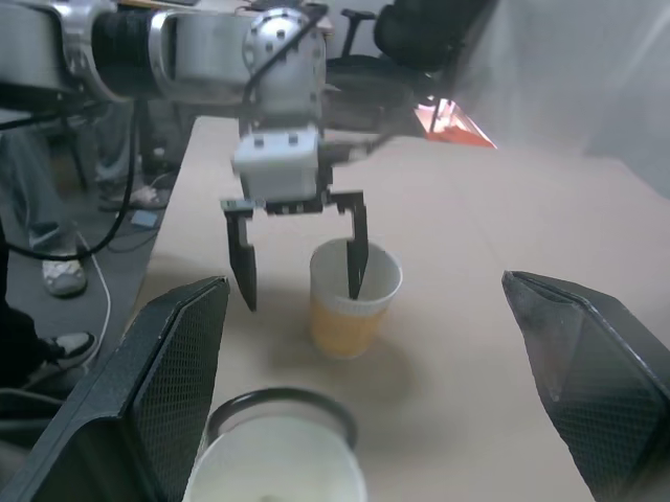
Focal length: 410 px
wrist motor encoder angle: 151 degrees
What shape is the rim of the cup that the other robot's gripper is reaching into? Round
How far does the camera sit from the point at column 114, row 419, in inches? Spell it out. Two inches
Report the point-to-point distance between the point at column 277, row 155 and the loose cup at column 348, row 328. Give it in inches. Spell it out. Six inches
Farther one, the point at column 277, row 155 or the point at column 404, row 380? The point at column 404, row 380
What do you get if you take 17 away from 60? 43
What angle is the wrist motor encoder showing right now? 151 degrees
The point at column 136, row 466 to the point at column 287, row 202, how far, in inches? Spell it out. Nine inches
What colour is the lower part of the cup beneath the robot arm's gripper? Yellow-orange
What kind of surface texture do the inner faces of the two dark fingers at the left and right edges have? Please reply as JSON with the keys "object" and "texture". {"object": "gripper fingers", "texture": "fine grid-like mesh"}
